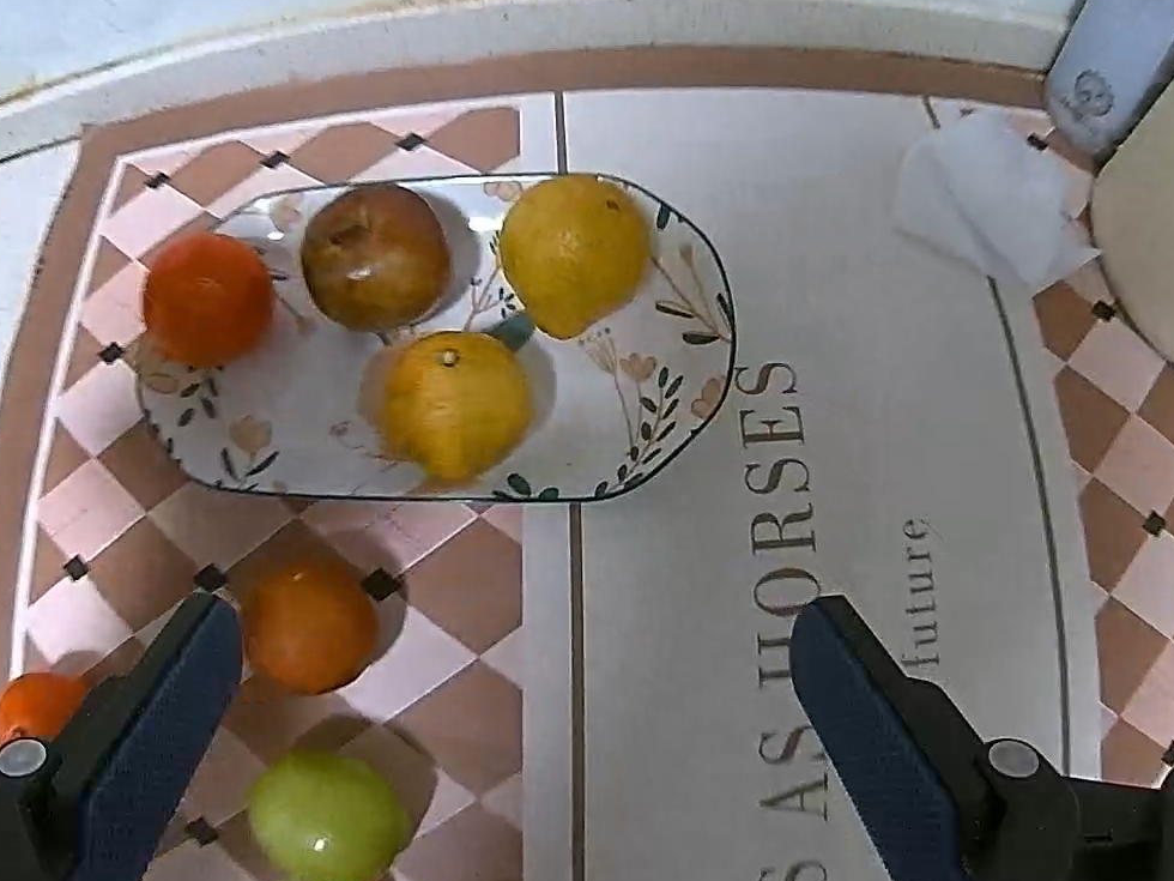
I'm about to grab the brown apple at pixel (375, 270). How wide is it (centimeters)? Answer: Close to 6.3 cm.
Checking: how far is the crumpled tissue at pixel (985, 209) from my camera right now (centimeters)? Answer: Depth: 32.9 cm.
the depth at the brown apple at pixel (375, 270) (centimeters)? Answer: I'd estimate 29.6 cm.
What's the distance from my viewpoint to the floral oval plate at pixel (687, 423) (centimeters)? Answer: The floral oval plate at pixel (687, 423) sits about 29.2 cm away.
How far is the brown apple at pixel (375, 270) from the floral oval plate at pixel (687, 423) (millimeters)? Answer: Somewhere around 141 mm.
